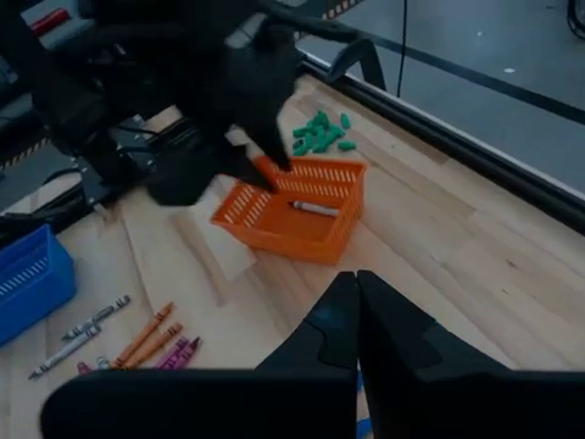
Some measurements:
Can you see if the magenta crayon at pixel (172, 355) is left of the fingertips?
yes
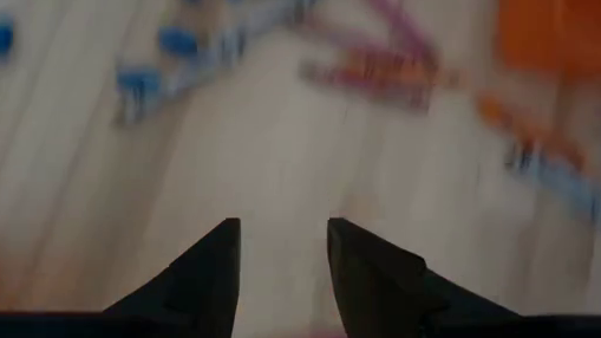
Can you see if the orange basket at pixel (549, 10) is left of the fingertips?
no
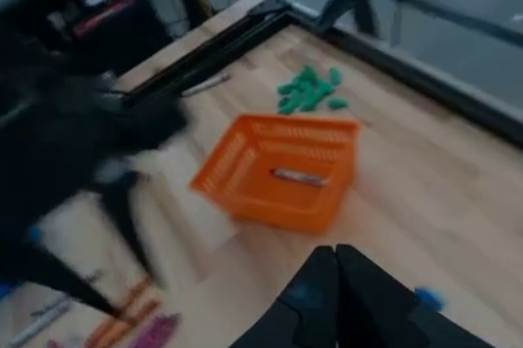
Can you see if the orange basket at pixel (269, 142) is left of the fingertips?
yes
